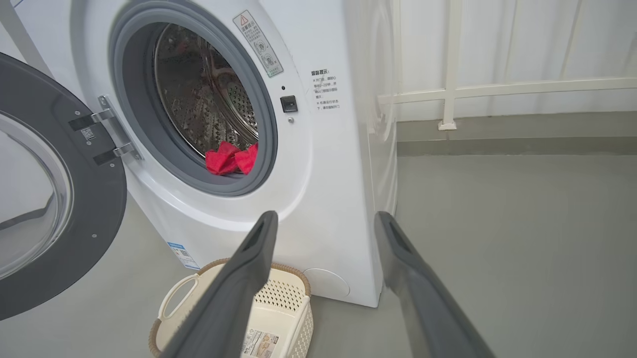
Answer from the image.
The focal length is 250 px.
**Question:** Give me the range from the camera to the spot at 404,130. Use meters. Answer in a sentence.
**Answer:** The spot at 404,130 is at a depth of 1.222m.

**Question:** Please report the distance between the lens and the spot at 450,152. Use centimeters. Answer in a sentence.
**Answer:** From the lens, the spot at 450,152 is about 106.8cm away.

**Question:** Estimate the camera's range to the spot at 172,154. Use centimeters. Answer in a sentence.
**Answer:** The z-distance from the camera to the spot at 172,154 is 53.3cm.

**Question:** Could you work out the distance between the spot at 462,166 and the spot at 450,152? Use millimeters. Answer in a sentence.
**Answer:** In the real scene, the spot at 462,166 and the spot at 450,152 are separated by 113mm, point to point.

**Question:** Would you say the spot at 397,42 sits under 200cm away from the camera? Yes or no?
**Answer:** yes

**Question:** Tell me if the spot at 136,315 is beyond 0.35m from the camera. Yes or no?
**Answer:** yes

